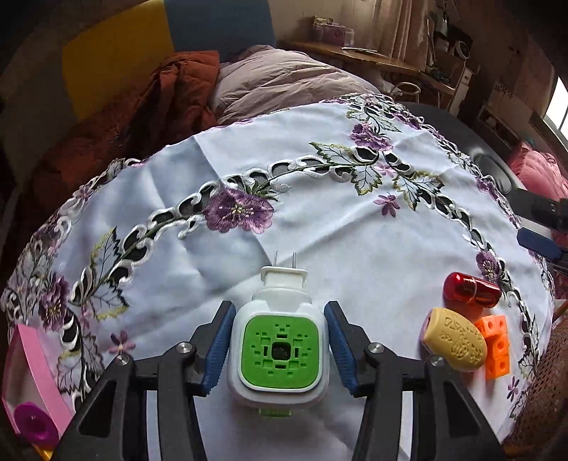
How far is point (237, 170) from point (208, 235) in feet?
0.266

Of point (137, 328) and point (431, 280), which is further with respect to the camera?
point (431, 280)

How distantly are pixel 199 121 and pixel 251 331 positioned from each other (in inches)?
17.62

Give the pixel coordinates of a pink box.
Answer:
(34,358)

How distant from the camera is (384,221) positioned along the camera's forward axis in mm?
189

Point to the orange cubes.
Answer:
(495,346)

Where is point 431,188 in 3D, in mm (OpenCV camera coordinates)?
(190, -74, 218)

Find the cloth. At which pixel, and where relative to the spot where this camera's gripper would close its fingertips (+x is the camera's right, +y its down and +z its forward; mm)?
[320,227], offset (35, -52, 53)

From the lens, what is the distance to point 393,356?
0.217 ft

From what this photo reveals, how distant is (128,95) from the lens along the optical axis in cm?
36.2

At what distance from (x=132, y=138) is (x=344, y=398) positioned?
54.3cm

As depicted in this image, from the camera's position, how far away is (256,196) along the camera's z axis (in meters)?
0.197

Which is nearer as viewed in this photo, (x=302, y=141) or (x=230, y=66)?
(x=302, y=141)

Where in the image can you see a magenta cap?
(34,424)

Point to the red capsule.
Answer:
(470, 289)

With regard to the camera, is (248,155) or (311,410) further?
(248,155)

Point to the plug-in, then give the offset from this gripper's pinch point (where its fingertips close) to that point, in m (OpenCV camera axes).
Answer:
(279, 346), offset (0.000, 0.009, -0.041)

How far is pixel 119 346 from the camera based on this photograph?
12.1 cm

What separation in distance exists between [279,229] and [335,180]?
0.086 meters

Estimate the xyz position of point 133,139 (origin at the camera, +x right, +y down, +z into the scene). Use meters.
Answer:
(-0.313, -0.234, 0.350)

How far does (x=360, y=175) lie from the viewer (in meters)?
0.219

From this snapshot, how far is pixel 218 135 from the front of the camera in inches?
9.76

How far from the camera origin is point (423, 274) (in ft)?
0.534
